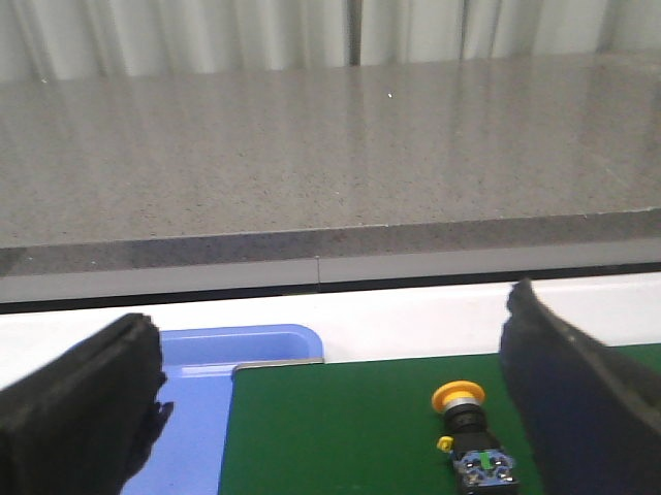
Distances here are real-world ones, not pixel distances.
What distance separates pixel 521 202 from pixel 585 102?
360mm

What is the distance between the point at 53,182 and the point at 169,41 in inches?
21.16

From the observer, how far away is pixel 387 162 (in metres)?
0.704

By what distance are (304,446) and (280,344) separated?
0.158 meters

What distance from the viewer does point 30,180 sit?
691 mm

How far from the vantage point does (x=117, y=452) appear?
8.8 centimetres

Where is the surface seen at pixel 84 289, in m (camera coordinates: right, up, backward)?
(-0.290, -0.076, -0.599)

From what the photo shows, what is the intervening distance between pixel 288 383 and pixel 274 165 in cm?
36.3

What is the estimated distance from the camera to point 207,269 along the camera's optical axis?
59.1cm

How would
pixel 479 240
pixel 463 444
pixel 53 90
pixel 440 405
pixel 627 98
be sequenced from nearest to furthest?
pixel 463 444 < pixel 440 405 < pixel 479 240 < pixel 627 98 < pixel 53 90

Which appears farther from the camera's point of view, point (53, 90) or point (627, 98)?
point (53, 90)

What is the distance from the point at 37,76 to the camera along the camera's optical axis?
1093 millimetres

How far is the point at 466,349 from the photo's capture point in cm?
53.1

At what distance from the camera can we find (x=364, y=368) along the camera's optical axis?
1.408ft

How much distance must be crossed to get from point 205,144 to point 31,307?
0.322 metres

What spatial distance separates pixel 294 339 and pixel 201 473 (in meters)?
0.147

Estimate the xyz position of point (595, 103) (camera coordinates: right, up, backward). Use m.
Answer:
(0.430, 0.197, -0.831)

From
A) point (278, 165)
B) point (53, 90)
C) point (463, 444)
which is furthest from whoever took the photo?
point (53, 90)

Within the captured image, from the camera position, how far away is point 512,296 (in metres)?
0.106

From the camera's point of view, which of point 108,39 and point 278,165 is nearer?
point 278,165

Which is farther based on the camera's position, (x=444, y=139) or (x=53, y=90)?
(x=53, y=90)

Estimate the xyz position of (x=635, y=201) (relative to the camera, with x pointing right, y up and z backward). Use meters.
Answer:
(0.344, 0.026, -0.577)

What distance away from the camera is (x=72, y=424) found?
2.94 inches
